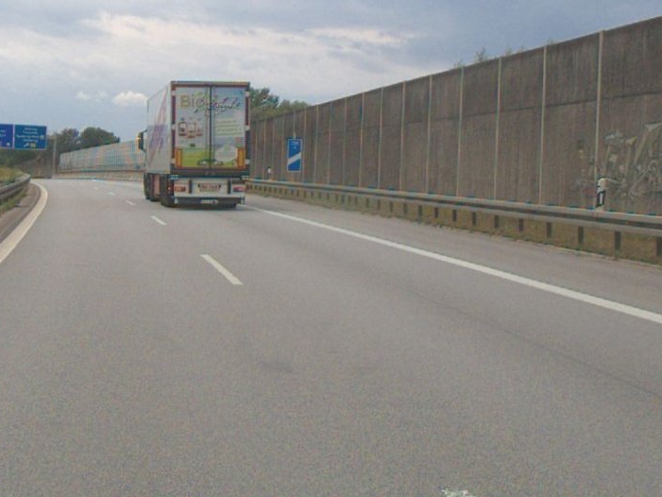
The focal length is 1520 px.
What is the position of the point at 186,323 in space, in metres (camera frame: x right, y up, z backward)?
(-1.38, -0.68, -14.62)

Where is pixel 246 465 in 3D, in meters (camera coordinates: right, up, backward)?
(-0.43, -1.05, -7.83)

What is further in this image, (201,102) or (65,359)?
(201,102)

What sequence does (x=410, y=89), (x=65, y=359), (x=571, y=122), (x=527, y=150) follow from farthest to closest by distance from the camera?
1. (x=410, y=89)
2. (x=527, y=150)
3. (x=571, y=122)
4. (x=65, y=359)

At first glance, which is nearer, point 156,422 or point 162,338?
point 156,422

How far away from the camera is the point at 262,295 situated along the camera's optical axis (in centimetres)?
1797

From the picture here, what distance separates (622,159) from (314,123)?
42.7m

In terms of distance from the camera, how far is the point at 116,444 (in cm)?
854

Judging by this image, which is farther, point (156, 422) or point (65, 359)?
point (65, 359)

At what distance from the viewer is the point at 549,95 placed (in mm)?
37232

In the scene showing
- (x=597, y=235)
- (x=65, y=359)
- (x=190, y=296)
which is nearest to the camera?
(x=65, y=359)

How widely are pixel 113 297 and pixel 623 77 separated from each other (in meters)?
17.6

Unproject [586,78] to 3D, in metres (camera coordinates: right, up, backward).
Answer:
(5.63, 3.61, -34.53)

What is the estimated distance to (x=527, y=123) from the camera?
3897cm

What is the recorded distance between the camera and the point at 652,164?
30.5 metres

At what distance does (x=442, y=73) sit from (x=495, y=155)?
674 centimetres

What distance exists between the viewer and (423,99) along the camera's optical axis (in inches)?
1980

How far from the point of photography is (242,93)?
4859cm

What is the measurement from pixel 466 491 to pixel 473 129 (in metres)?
37.2

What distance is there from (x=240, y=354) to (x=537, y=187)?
2637cm

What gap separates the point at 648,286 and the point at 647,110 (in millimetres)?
11332

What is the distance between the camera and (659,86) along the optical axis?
99.2ft

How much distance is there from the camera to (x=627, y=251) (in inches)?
1039
